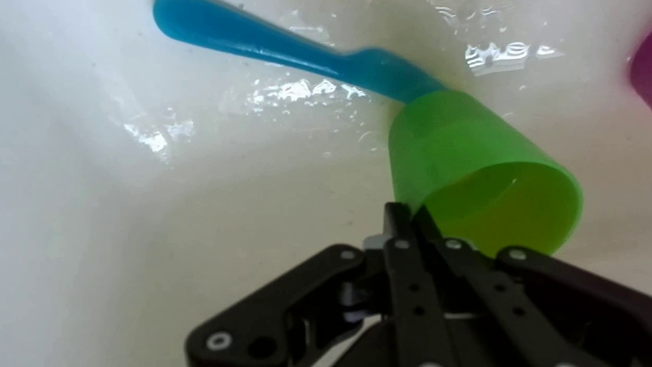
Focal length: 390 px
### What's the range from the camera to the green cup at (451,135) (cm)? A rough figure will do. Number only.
16

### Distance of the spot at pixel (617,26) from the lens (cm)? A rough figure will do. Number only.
20

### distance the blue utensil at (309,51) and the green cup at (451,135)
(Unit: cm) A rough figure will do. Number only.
8

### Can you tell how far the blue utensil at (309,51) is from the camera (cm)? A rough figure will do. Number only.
20

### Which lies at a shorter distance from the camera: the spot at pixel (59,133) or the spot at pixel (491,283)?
spot at pixel (491,283)

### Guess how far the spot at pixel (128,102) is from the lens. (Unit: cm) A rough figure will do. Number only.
21

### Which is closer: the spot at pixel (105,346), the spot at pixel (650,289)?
spot at pixel (105,346)

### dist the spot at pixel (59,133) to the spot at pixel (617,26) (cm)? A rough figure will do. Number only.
29

